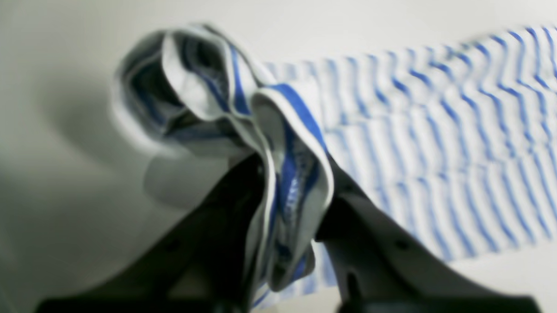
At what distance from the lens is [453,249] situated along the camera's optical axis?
20.2cm

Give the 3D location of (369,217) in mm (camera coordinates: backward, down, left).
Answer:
(-71, 17, -26)

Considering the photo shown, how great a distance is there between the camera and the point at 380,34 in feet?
0.70

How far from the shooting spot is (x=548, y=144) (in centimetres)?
20.4

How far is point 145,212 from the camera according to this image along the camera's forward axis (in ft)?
0.65

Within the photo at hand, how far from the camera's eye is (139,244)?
195 mm

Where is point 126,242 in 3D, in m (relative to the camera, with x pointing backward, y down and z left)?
(-0.195, 0.066, 0.115)

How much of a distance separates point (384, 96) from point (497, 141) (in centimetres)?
10.4

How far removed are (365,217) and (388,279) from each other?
1.9 cm

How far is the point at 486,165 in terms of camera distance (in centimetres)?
20.5

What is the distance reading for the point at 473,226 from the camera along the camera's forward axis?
0.666 feet

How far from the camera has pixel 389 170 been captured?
0.20 metres

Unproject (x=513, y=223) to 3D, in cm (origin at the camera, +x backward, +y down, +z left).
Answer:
(-20.3, 5.7, -20.0)

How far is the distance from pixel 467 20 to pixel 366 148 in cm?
15.6

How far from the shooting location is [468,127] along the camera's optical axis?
0.671 feet

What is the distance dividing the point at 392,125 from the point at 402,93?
1.15 inches

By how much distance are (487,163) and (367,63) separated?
0.439 feet

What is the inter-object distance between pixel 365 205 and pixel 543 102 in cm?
24.6
